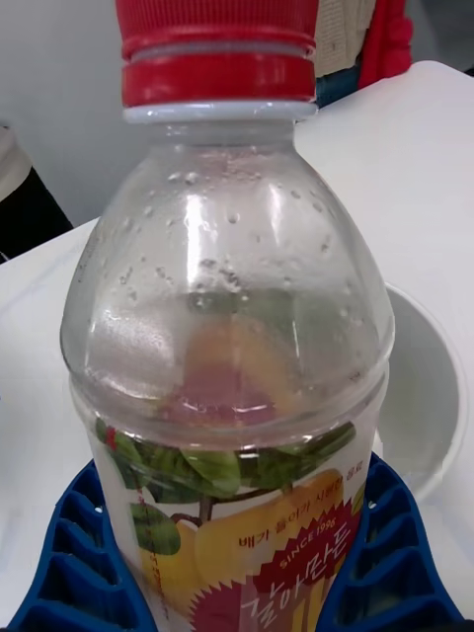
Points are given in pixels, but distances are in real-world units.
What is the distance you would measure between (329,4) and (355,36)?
92 mm

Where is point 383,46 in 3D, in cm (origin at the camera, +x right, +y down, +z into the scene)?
(31.7, -57.3, 80.7)

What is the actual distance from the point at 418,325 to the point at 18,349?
59.3 centimetres

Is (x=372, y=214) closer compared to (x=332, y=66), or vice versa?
(x=372, y=214)

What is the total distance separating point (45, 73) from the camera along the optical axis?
1.163 metres

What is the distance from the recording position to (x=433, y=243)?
0.597 m

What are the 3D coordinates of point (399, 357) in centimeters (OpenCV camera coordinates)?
(15.3, 3.6, 35.5)

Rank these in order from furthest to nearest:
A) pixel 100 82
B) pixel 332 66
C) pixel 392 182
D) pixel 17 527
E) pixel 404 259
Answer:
pixel 100 82 > pixel 332 66 > pixel 392 182 > pixel 404 259 > pixel 17 527

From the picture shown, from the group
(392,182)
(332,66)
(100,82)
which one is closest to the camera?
(392,182)

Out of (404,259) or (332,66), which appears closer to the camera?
(404,259)

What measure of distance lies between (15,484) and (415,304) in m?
0.525

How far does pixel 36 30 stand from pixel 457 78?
1.102 metres

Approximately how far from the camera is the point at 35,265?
29.08 inches

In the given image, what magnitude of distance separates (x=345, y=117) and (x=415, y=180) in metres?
0.247

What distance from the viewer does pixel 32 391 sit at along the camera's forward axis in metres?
0.580

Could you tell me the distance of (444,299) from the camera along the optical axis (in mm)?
545

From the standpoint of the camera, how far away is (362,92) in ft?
2.804

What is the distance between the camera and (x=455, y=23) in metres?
1.538

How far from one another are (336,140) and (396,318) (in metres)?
0.579

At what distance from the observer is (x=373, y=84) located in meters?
0.865

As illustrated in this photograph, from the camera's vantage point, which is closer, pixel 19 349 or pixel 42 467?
pixel 42 467

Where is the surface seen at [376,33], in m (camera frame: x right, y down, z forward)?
(0.290, -0.576, 0.772)

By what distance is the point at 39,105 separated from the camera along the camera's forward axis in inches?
48.10
